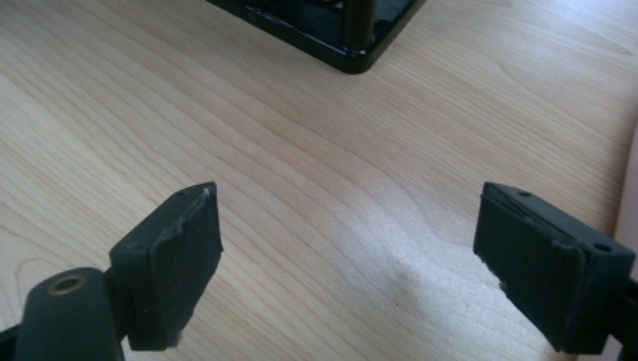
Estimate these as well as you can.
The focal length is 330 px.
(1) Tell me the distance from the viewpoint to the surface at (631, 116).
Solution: About 17.0cm
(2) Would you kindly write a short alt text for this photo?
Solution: Two dark gripper jaws open above a light wood-grain surface, with part of a glossy black base at the top.
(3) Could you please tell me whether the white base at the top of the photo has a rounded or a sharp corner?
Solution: The base is actually black rather than white, and its visible corner is rounded.
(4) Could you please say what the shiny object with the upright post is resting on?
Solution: The shiny black object is resting on the light wood-grain surface.
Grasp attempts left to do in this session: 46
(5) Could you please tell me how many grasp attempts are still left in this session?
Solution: 46 grasp attempts
